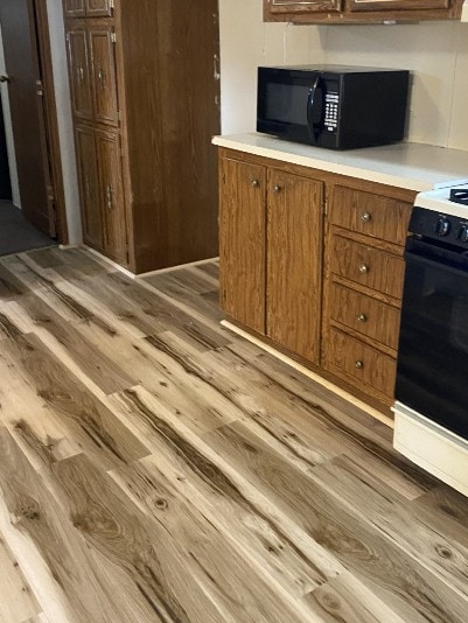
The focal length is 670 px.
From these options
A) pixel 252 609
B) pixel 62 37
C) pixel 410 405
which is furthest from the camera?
pixel 62 37

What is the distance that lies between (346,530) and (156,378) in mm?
1151

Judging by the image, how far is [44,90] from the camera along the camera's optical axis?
14.0 feet

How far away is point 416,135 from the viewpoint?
9.20 ft

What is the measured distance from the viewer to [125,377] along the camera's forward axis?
295 centimetres

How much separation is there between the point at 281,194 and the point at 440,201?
0.89m

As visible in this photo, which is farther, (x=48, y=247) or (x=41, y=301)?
(x=48, y=247)

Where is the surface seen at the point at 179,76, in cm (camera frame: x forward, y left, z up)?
(377, 32, 136)

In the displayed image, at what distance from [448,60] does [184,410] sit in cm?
174

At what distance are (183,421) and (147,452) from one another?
0.22 m

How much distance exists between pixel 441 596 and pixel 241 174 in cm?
183

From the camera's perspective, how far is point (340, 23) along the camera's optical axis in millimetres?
2897

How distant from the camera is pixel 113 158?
153 inches

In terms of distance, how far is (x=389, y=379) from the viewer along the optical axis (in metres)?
2.45

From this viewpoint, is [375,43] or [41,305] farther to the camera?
[41,305]

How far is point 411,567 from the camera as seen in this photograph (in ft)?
6.38

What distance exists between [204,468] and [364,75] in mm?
1623

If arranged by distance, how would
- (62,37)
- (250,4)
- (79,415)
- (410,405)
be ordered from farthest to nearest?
(62,37), (250,4), (79,415), (410,405)

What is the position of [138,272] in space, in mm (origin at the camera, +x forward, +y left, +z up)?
(4045, 580, 240)

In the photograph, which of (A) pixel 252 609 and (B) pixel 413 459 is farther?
(B) pixel 413 459

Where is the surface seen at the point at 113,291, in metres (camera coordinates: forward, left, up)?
(3.88, 0.70, 0.12)

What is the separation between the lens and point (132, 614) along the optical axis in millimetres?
1810

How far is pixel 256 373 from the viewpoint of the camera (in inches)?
117
